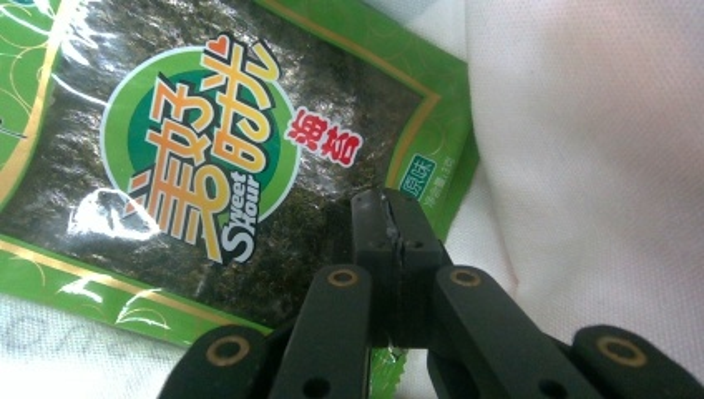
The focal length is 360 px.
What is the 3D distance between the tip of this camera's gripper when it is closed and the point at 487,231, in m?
0.034

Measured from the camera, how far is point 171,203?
9.4cm

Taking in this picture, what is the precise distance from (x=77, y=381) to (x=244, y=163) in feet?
0.221

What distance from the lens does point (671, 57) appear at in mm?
64

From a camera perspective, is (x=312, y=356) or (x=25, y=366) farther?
(x=25, y=366)

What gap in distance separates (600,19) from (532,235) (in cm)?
5.5

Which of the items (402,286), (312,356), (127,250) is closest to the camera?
(312,356)

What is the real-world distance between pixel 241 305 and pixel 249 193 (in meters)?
0.031

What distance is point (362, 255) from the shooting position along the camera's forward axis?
0.072 meters

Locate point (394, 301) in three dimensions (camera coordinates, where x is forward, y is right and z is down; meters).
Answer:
(0.073, 0.009, 0.021)

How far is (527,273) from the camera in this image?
0.340ft

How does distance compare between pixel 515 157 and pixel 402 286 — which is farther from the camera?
pixel 515 157

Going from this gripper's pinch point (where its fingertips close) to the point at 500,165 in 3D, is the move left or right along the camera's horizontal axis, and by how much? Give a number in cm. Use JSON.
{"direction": "right", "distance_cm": 3.3}

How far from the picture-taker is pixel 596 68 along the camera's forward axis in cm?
7.4

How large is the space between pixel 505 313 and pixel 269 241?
0.064m

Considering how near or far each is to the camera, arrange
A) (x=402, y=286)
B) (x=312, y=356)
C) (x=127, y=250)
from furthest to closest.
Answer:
(x=127, y=250)
(x=402, y=286)
(x=312, y=356)

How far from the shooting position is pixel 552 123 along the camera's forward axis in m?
0.085

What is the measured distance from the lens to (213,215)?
3.77 inches

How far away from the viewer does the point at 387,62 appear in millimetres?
102

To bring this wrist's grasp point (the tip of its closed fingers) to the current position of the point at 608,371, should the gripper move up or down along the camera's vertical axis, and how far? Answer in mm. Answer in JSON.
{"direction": "down", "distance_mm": 17}

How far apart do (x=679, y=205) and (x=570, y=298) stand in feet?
0.110

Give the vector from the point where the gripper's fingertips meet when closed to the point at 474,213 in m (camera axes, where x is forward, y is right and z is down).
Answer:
(0.002, 0.030, -0.002)

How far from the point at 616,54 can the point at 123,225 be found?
0.389 feet

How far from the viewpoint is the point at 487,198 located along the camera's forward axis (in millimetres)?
114

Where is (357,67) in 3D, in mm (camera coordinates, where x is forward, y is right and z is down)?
(101, 2, -37)

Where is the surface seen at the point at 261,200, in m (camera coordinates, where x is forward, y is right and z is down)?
(0.097, -0.024, 0.000)
